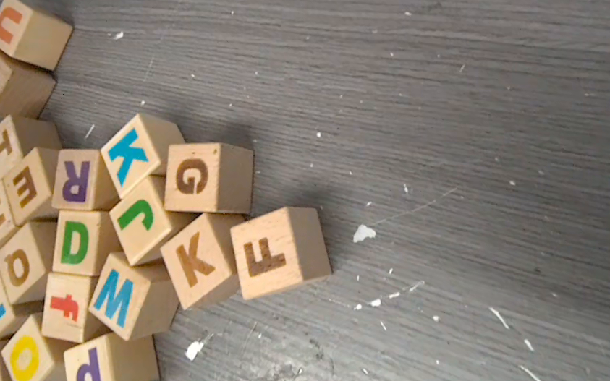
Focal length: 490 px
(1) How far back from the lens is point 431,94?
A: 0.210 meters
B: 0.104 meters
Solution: A
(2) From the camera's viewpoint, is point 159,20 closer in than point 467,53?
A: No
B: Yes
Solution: A
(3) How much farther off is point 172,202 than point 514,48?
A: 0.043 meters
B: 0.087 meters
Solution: A
